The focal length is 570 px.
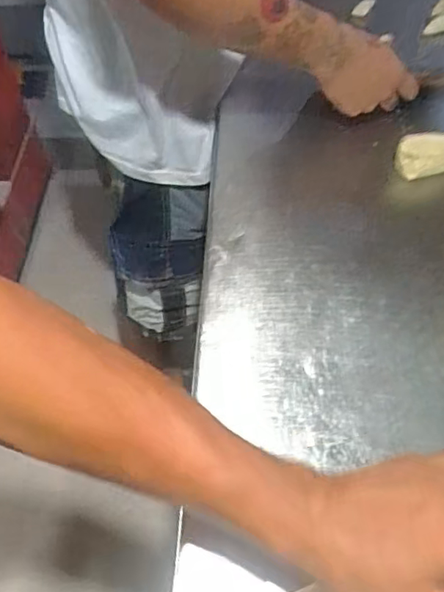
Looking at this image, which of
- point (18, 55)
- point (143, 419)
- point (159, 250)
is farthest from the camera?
point (18, 55)

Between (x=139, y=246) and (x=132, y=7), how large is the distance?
38.7 cm

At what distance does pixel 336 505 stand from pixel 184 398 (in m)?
0.102

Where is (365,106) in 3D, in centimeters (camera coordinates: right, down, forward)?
(16.8, -22.3, 66.4)

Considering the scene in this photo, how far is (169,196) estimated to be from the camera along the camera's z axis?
0.822 meters

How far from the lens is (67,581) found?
1.129 m

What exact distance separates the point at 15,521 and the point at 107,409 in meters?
1.027

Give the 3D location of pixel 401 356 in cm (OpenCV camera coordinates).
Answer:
(16.1, 5.4, 50.5)

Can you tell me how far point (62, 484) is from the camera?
1178 millimetres

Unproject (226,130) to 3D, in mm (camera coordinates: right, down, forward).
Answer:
(6, -209, 718)

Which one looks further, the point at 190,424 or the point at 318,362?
the point at 318,362

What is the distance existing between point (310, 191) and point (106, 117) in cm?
30.3

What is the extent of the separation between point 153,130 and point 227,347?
35.9 cm

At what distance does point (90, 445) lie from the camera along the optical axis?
28.6cm

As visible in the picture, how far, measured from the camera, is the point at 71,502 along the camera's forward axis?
1.175 meters

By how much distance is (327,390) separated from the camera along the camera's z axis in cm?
48.8

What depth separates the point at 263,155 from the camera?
2.230ft

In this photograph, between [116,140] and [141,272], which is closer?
[116,140]

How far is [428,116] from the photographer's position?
692mm

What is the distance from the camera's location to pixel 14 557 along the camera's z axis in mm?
1141

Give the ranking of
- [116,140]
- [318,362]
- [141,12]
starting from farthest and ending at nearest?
[116,140] → [141,12] → [318,362]

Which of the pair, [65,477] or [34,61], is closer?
[65,477]

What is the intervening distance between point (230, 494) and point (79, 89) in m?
0.645
